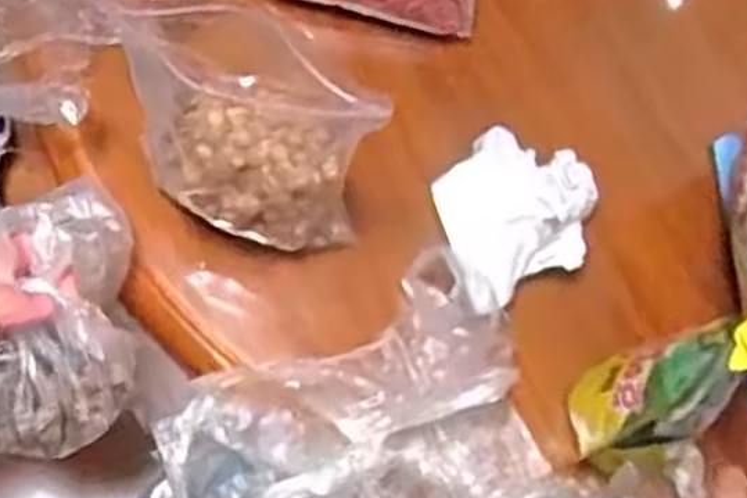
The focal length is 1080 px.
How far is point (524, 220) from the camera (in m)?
0.56
